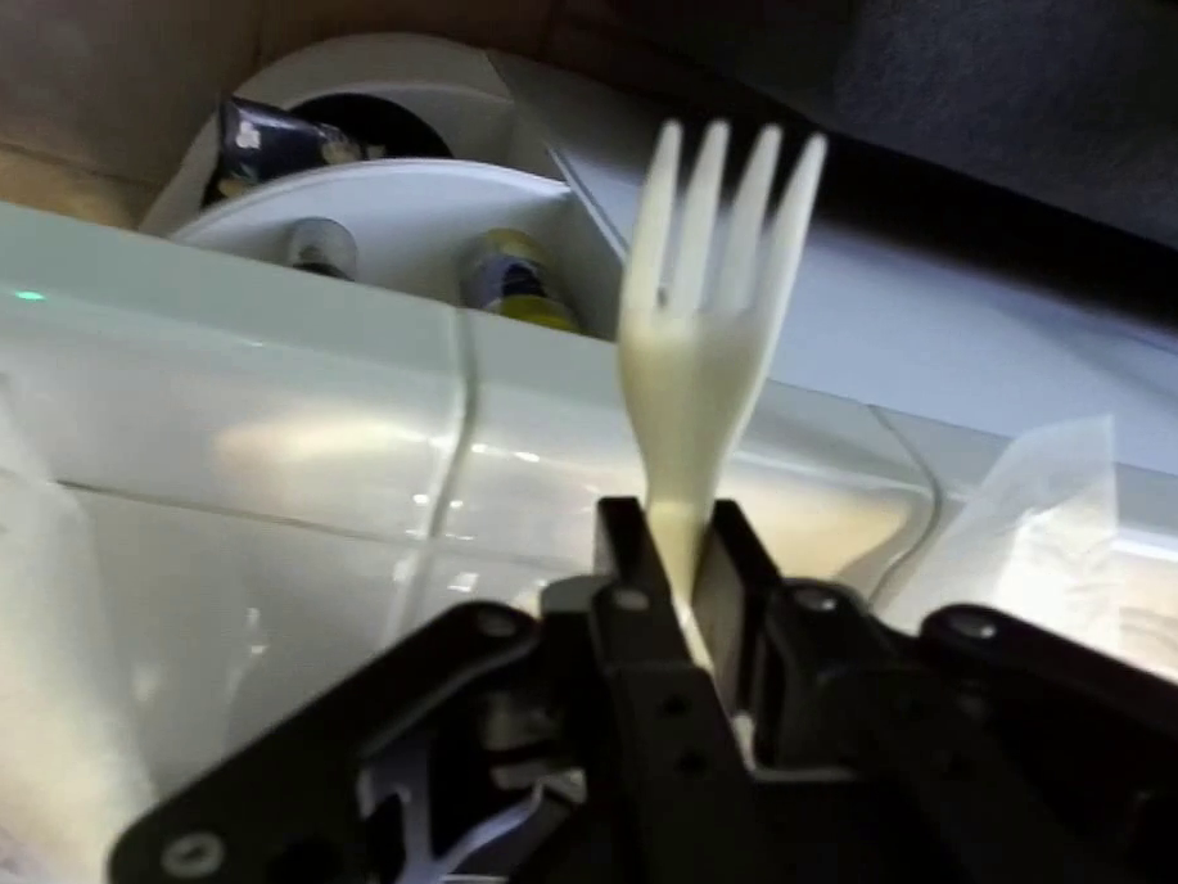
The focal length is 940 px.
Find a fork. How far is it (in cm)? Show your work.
Pixel: (696, 335)
Edge pixels: (619, 367), (756, 399)
Span in the image = sqrt((756 - 619)**2 + (399 - 367)**2) = 141 px
Physical span ~ 2.5 cm
Depth = focal length * physical span / span in the image = 940 * 2.5 / 141 = 16.7 cm
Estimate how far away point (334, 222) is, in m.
0.552
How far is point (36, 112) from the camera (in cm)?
108.1
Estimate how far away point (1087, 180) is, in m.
0.580
